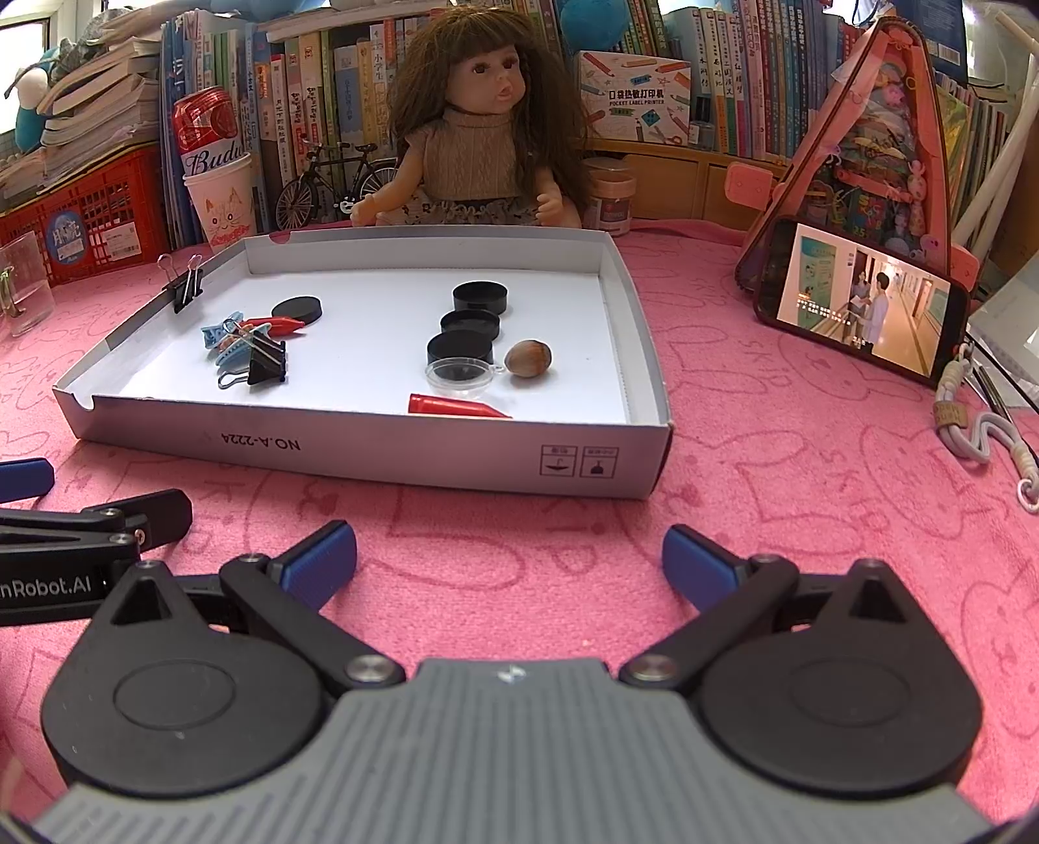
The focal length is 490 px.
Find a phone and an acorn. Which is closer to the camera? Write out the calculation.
Phone: pixel (838, 291), depth ~ 27.3 cm
Acorn: pixel (528, 358), depth ~ 23.1 cm
Compare the depths: 23.1 < 27.3
Answer: acorn
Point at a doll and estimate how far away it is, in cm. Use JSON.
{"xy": [485, 115], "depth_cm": 35.7}
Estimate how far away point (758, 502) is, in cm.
17.5
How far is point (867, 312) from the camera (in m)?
0.265
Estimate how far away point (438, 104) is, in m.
0.343
